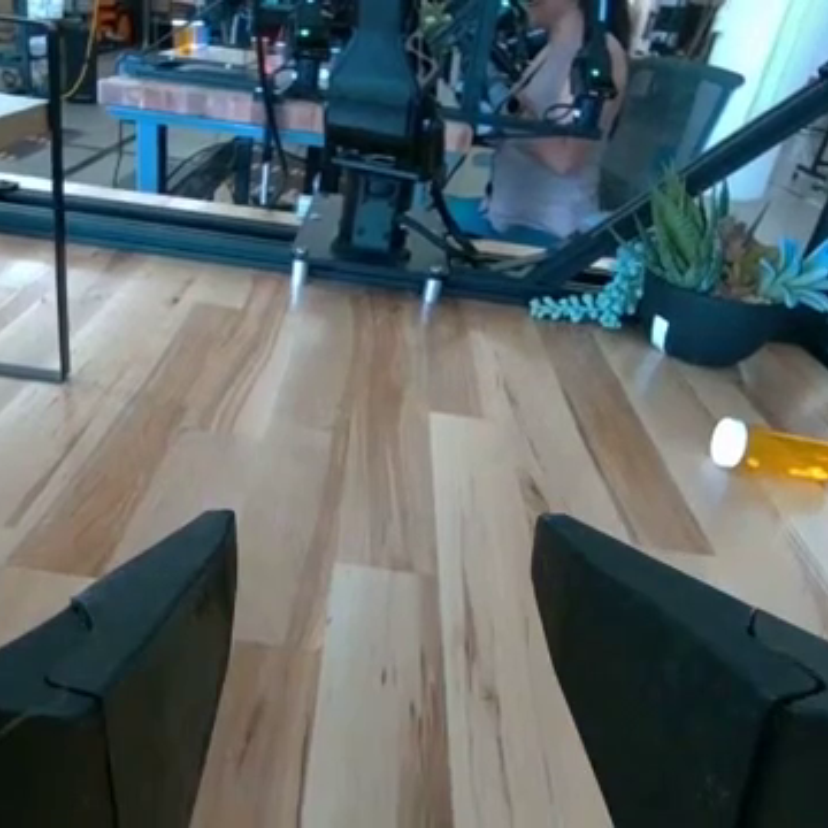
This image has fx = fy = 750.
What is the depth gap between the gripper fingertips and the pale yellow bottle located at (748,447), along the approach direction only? 28.9 cm
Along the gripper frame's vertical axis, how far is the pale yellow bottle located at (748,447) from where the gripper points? down: 10.0 cm
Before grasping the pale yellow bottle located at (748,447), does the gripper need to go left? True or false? false
